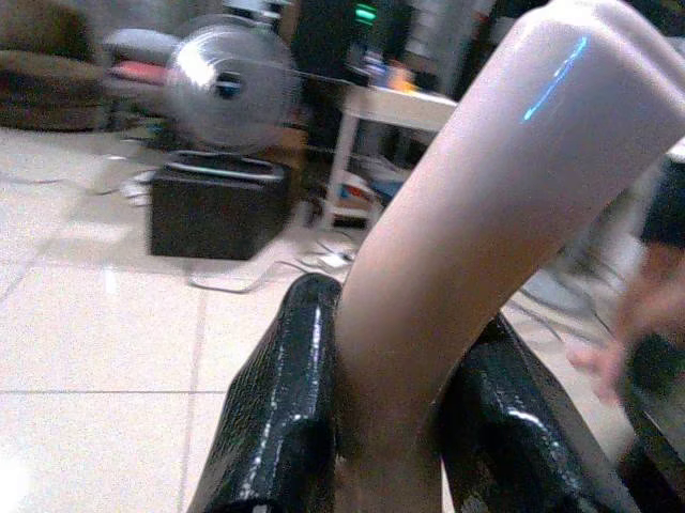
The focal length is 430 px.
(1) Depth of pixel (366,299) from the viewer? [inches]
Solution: 2.6 inches
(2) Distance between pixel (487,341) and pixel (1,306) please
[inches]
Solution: 51.8 inches
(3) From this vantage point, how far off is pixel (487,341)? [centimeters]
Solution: 6.6 centimeters
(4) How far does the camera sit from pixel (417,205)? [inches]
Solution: 2.4 inches
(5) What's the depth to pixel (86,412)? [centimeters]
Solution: 88.8 centimeters
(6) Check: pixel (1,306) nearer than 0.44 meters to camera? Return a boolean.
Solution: false
